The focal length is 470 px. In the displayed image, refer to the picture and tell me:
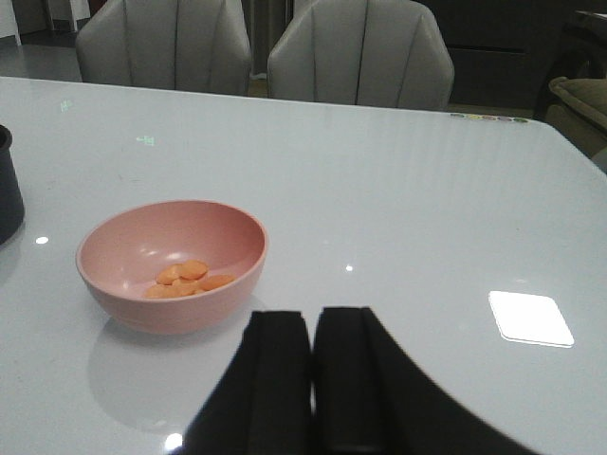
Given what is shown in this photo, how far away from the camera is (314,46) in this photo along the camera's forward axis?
1.264 m

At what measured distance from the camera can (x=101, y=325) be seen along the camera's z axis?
0.348m

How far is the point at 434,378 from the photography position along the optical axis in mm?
321

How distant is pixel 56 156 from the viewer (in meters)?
0.609

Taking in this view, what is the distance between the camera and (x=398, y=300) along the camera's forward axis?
0.392m

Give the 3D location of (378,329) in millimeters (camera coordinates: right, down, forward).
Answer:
(18, 26, 107)

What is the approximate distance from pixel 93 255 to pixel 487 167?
525mm

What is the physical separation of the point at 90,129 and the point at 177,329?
501 millimetres

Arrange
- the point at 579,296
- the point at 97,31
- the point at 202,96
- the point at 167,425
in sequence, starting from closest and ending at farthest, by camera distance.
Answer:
the point at 167,425, the point at 579,296, the point at 202,96, the point at 97,31

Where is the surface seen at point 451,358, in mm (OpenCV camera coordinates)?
(109, 102, 338)

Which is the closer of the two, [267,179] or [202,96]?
[267,179]

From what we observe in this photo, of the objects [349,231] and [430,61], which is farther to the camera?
[430,61]

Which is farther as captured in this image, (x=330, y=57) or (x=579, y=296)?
(x=330, y=57)

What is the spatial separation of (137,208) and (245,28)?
102.7cm

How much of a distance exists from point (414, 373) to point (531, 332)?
1.067ft

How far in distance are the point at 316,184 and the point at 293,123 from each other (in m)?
0.231

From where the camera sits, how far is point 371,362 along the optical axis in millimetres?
96

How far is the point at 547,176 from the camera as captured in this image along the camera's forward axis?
2.085 feet

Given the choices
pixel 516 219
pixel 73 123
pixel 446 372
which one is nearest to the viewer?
pixel 446 372

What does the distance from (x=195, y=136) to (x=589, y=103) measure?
1221 mm

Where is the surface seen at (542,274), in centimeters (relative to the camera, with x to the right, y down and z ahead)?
(22.4, 5.4, 43.7)

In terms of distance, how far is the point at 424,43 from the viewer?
119.8 centimetres

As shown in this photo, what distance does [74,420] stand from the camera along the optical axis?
27.9 centimetres
